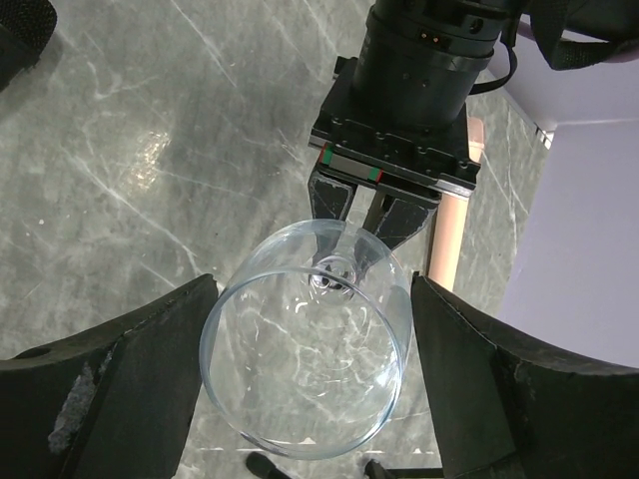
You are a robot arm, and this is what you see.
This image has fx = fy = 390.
Which of the point at column 71, row 65 and the point at column 596, row 125 is the camera farther from? -> point at column 596, row 125
Does the point at column 192, row 209 appear closer to the camera than the point at column 460, row 363 in this picture? -> No.
So how far is the point at column 596, row 125 from the point at column 460, row 363, in centimetres? Just the number. -> 67.3
For my depth test, please say which of the point at column 272, row 180 and the point at column 583, row 132 is the farther object. -> point at column 583, row 132
